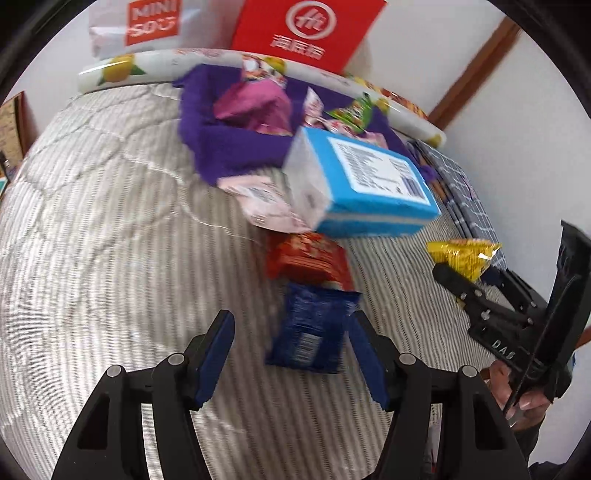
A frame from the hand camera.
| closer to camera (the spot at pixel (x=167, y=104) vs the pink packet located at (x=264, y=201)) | the pink packet located at (x=264, y=201) |
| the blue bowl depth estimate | no blue bowl visible |
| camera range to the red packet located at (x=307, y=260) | 153 millimeters |
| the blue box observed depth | 166 millimeters |
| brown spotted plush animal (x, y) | no brown spotted plush animal in view |
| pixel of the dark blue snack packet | (x=312, y=329) |
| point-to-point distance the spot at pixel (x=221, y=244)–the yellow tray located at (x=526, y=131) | no yellow tray in this image |
